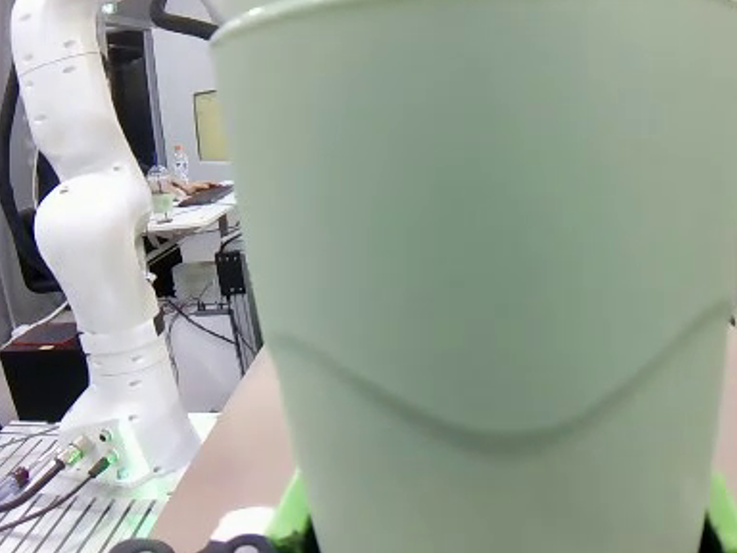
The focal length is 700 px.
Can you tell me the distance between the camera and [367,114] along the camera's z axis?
0.066 meters

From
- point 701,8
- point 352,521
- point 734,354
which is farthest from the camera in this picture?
point 734,354

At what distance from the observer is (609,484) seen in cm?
7.6

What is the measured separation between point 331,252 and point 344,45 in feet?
0.070

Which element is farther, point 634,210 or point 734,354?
point 734,354

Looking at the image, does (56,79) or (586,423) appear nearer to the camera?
(586,423)

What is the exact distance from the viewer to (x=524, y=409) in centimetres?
7.2

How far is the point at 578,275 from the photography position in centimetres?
6.7

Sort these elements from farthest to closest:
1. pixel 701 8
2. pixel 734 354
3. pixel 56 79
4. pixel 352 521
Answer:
pixel 56 79
pixel 734 354
pixel 352 521
pixel 701 8

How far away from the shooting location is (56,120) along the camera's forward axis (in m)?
0.936

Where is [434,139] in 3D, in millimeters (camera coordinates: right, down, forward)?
(6, -13, 64)

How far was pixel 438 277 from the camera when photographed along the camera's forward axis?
0.069 meters

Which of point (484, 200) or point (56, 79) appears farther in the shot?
point (56, 79)

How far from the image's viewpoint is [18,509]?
0.848 metres

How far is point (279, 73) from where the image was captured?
70 mm

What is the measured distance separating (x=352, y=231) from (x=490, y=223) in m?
0.014

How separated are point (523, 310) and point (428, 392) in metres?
0.014

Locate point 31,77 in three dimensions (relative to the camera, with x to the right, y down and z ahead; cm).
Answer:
(-49.2, -27.7, 90.8)

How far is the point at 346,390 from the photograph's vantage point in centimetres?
7.9

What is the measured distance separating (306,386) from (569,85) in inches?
1.84

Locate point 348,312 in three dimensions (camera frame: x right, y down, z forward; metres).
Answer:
(-0.002, 0.004, 0.075)

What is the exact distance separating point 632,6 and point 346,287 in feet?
0.133
